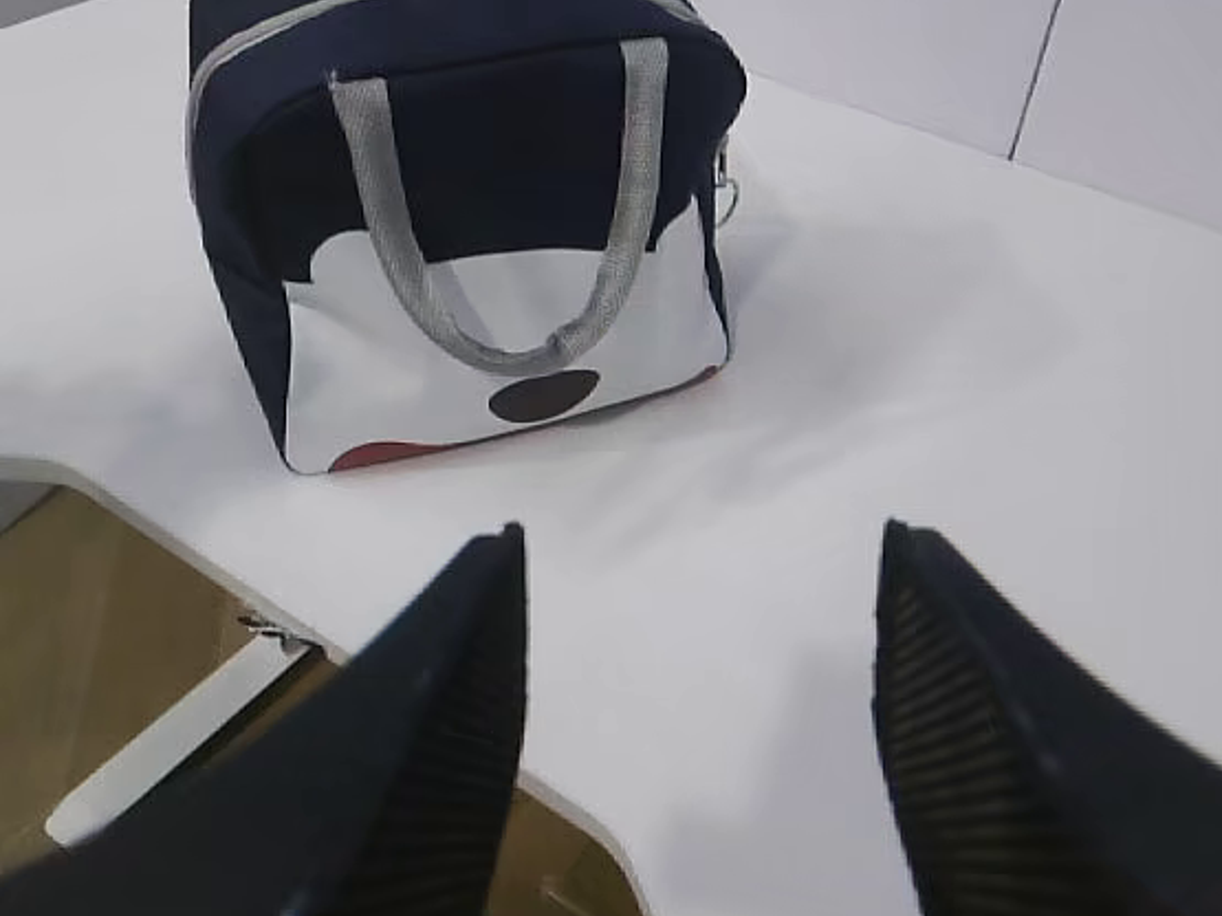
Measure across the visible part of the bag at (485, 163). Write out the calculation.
Physical size ≈ 22.6 cm
Endpoints: (203, 229), (737, 106)
Size in pixels = √((737 - 203)² + (229 - 106)²) = 548 px
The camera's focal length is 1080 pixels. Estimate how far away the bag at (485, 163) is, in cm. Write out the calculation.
Distance from the camera = focal length × physical size / size in pixels = 1080 × 22.6 / 548 = 44.5 cm
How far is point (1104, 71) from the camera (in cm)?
72.9
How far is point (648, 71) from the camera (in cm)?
41.7
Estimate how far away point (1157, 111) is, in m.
0.724
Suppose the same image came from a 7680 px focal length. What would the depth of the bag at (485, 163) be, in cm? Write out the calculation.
Distance from the camera = focal length × physical size / size in pixels = 7680 × 22.6 / 548 = 316.7 cm
